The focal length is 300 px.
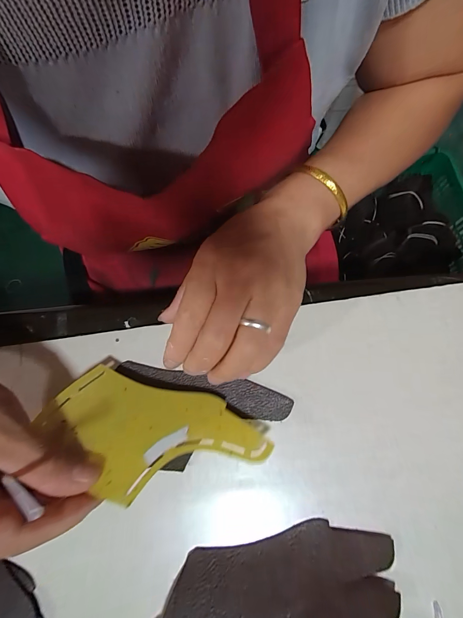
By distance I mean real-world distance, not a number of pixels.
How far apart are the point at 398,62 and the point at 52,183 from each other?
10.14 inches

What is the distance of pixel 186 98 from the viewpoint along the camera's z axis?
0.168 metres

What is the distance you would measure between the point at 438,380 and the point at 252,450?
0.164 m

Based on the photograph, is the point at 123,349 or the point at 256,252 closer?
the point at 256,252

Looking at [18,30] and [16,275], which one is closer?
[18,30]

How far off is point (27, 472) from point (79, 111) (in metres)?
0.201

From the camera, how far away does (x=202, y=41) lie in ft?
0.497

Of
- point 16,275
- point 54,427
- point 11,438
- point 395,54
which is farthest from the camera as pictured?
point 16,275

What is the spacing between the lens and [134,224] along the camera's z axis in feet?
0.669

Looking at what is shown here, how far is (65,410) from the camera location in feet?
0.660

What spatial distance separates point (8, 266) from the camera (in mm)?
629

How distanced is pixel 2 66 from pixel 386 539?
0.361 metres

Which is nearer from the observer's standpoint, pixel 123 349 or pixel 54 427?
pixel 54 427

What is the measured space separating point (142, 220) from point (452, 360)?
10.57 inches

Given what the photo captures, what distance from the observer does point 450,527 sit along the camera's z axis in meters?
0.215

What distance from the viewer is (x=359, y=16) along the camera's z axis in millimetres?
177

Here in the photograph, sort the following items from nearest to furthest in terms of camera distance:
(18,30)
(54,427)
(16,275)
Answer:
1. (18,30)
2. (54,427)
3. (16,275)

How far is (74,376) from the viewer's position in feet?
0.786

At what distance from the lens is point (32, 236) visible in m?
0.689

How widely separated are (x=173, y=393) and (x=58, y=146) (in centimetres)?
17.5

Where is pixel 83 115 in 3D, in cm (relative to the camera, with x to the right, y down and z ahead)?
(-8.3, -10.9, 16.7)

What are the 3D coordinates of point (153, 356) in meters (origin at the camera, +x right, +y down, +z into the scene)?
(-0.064, 0.039, 0.243)

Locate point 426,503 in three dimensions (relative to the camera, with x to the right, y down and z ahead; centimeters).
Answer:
(14.4, 14.3, 21.9)
